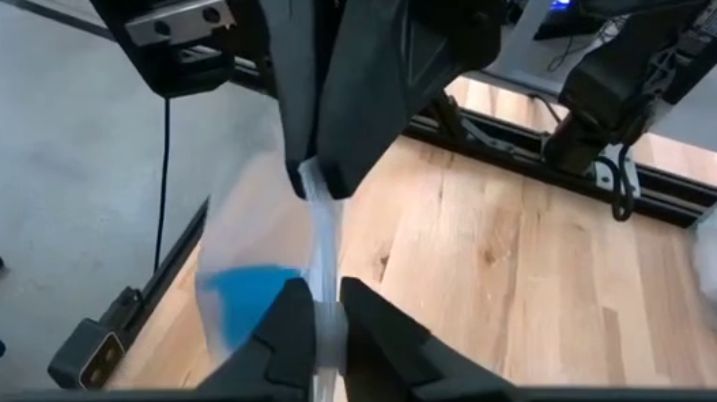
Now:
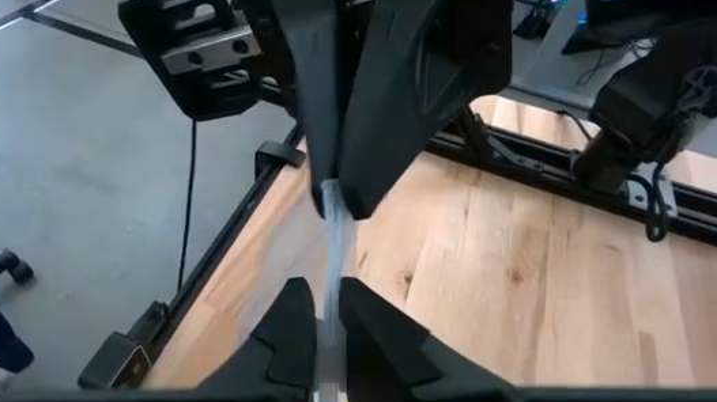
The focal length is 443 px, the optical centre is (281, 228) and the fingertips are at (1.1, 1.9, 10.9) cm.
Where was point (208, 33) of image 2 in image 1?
[176, 0]
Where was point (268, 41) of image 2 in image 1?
[241, 6]
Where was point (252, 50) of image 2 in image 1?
[224, 20]
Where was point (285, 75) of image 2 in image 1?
[259, 46]
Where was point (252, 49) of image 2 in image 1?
[224, 18]
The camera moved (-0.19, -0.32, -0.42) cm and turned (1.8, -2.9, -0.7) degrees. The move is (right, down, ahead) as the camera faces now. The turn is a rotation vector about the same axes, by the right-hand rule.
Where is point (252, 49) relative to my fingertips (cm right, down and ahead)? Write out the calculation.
Match in image 1: (224, 18)
Lens distortion: small
Corrected for the turn = (224, 18) rotated by (-1.8, 2.9, 0.7) degrees = (250, 35)
Parallax in y = 35 − 49 = -14 px
Pixels from centre = 35 − 228 = -193 px
Depth = (focal length × move down − pixels from centre × move ahead) / parallax = (443 × (-0.32) − (-193) × (-0.42)) / (-14) = (-141.76 − 81.06) / (-14) = -222.82 / (-14) = 15.9 cm
Right of the camera = (x − centre x) × depth / focal length = (252 − 281) × 15.9 / 443 = -1.0 cm
Down from the camera = (y − centre y) × depth / focal length = (49 − 228) × 15.9 / 443 = -6.4 cm
Offset = (right, down, depth) − fingertips = (-1.0, -6.4, 15.9) − (1.1, 1.9, 10.9) = (-2.1, -8.3, 5.0) cm
Would the fingertips close on that exact spot? no
